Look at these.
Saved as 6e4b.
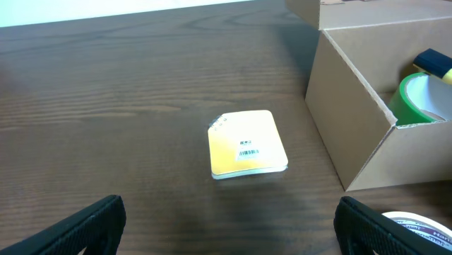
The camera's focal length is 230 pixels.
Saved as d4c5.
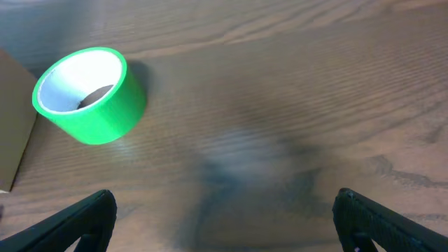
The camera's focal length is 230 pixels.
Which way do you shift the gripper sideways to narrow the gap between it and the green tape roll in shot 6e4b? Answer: right
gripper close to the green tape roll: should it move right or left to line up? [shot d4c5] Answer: left
